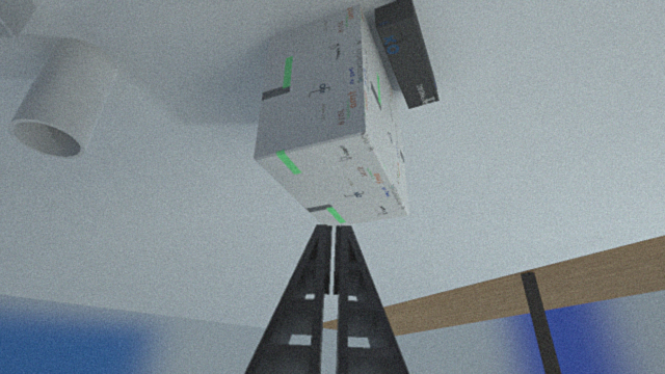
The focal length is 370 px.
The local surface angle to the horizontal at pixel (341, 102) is 90 degrees.
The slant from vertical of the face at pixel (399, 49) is 90 degrees.
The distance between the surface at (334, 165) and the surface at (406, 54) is 73 millimetres.
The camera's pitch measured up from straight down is 60 degrees.
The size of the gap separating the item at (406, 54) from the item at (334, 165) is 6 millimetres.
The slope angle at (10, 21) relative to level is 89 degrees.
